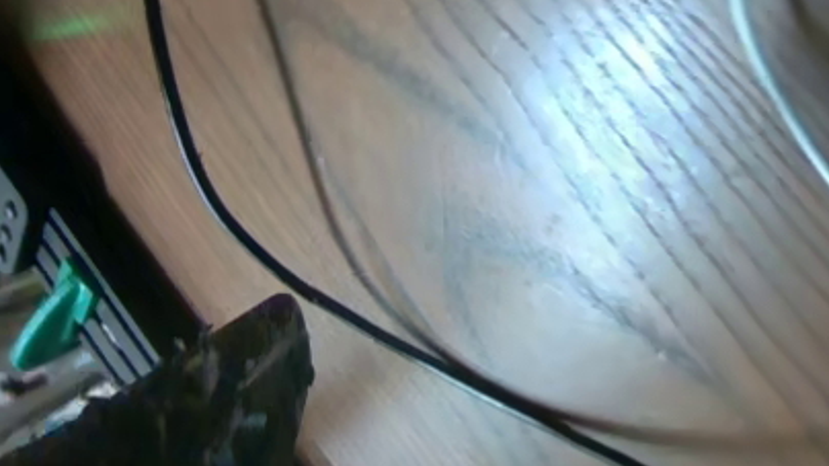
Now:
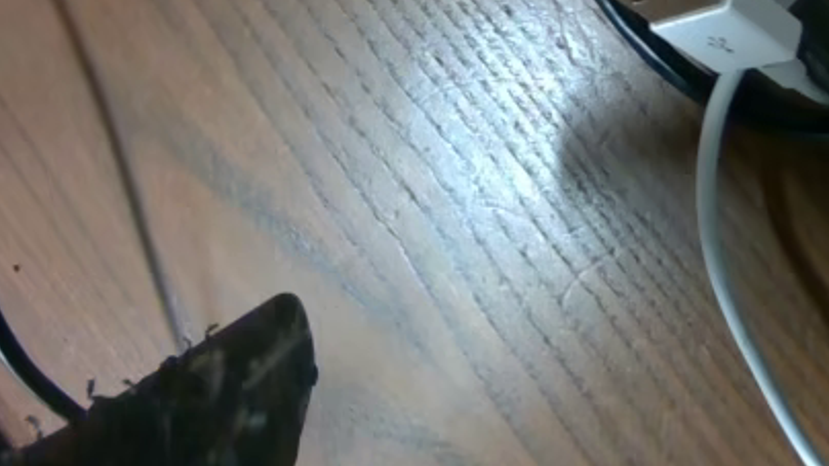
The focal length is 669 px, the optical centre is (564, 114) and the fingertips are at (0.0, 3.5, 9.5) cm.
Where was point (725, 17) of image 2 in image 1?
out of view
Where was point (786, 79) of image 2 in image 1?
out of view
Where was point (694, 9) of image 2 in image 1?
out of view
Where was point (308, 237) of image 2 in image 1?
[429, 84]
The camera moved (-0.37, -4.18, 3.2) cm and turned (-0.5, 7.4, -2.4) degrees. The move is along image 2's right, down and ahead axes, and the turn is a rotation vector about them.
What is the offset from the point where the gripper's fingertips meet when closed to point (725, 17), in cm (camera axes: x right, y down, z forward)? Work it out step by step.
Match in image 1: out of view, so can't triangulate
Estimated depth ≈ 7.8 cm
Right of the camera = (x - centre x) × depth / focal length = (725 - 564) × 7.8 / 669 = 1.9 cm
Down from the camera = (y - centre y) × depth / focal length = (17 - 114) × 7.8 / 669 = -1.1 cm
From the fingertips = (right, down, depth) - fingertips = (1.9, -1.1, 7.8) - (0.0, 3.5, 9.5) = (1.9, -4.6, -1.7) cm
If I closed now, would that point be between the fingertips? no
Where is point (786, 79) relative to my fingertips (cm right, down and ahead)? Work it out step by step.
Match in image 1: out of view, so can't triangulate
Estimated depth ≈ 9.1 cm
Right of the camera = (x - centre x) × depth / focal length = (786 - 564) × 9.1 / 669 = 3.0 cm
Down from the camera = (y - centre y) × depth / focal length = (79 - 114) × 9.1 / 669 = -0.5 cm
From the fingertips = (right, down, depth) - fingertips = (3.0, -0.5, 9.1) - (0.0, 3.5, 9.5) = (3.0, -4.0, -0.4) cm
If I closed now, would that point be between the fingertips? no
